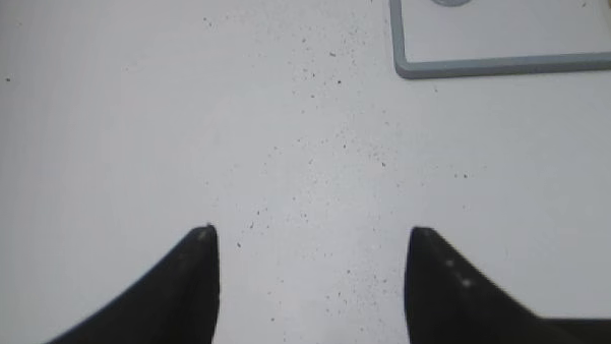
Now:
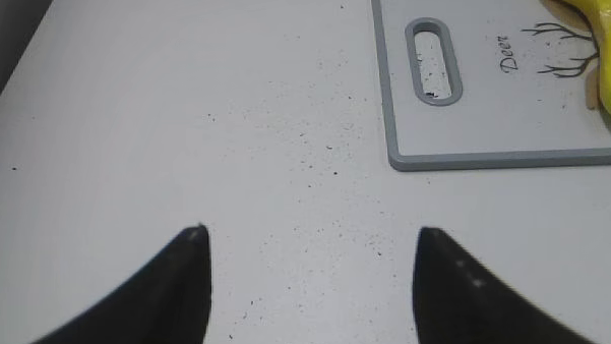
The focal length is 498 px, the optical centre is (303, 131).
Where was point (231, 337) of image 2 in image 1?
[239, 245]
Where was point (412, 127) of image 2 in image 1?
[420, 31]
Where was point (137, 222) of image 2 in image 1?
[139, 134]
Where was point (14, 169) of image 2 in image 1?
[6, 80]
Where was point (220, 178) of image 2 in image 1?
[220, 88]
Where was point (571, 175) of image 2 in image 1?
[585, 80]
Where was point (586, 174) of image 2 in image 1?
[600, 79]
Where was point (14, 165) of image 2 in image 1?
[6, 75]
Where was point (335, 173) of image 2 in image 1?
[339, 82]
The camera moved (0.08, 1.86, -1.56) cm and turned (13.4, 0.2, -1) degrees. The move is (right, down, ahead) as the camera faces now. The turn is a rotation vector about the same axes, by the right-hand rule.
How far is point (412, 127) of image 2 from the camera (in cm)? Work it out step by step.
Same point in image 1: (420, 31)
Lens distortion: small
Corrected for the turn = (420, 31) rotated by (-13.4, -0.2, 1) degrees = (417, 151)
Parallax in y = 151 - 127 = 24 px
Pixels from centre = 151 - 131 = 20 px
Depth = (focal length * move down - pixels from centre * move ahead) / parallax = (498 * 1.86 - 20 * (-1.56)) / 24 = (926.28 - (-31.2)) / 24 = 957.48 / 24 = 39.9 cm
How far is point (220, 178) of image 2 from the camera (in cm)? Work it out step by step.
Same point in image 1: (220, 88)
Lens distortion: small
Corrected for the turn = (220, 88) rotated by (-13.4, -0.2, 1) degrees = (217, 204)
Parallax in y = 204 - 178 = 26 px
Pixels from centre = 204 - 131 = 73 px
Depth = (focal length * move down - pixels from centre * move ahead) / parallax = (498 * 1.86 - 73 * (-1.56)) / 26 = (926.28 - (-113.88)) / 26 = 1040.16 / 26 = 40.0 cm
